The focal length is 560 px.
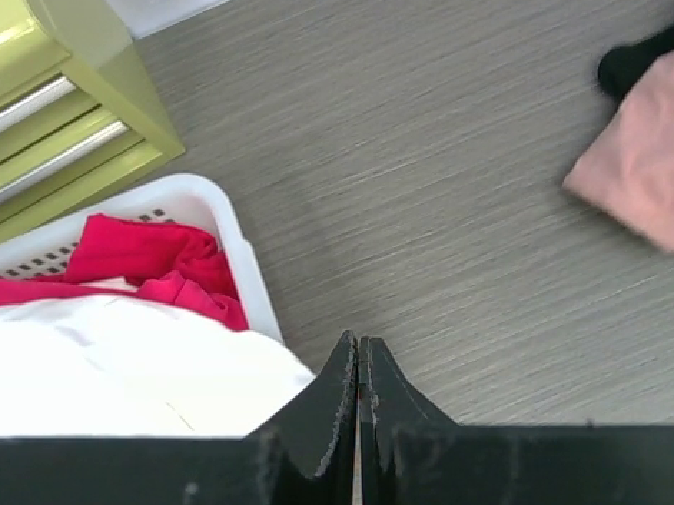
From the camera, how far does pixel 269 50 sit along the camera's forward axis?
0.511 metres

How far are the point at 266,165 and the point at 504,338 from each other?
0.241 metres

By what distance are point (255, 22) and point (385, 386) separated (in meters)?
0.486

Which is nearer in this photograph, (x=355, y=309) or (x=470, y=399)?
(x=470, y=399)

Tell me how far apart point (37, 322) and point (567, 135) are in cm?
39.2

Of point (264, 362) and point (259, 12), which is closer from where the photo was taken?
point (264, 362)

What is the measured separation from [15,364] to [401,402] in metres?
0.285

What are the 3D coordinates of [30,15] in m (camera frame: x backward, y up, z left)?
(-0.329, 0.133, 0.171)

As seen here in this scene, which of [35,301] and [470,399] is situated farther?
[470,399]

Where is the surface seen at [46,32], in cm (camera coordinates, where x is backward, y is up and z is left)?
(-33.6, 12.6, 16.6)

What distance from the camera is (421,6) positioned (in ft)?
1.610

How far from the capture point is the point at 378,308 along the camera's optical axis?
43.6 centimetres

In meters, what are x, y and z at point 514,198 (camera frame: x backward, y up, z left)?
(-0.435, 0.043, -0.139)

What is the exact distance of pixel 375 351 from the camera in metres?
0.128

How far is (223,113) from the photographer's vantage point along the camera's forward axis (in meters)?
0.505

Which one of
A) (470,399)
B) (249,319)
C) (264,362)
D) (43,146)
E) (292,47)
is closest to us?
(264,362)

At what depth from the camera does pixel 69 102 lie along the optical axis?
16.07 inches

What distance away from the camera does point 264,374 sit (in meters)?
0.318

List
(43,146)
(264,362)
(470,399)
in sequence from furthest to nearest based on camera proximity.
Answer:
(43,146), (470,399), (264,362)

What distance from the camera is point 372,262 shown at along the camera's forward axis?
44.6 centimetres

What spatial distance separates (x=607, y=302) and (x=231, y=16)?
0.410m

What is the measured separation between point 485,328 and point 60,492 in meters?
0.407

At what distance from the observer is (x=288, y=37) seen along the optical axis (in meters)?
0.511
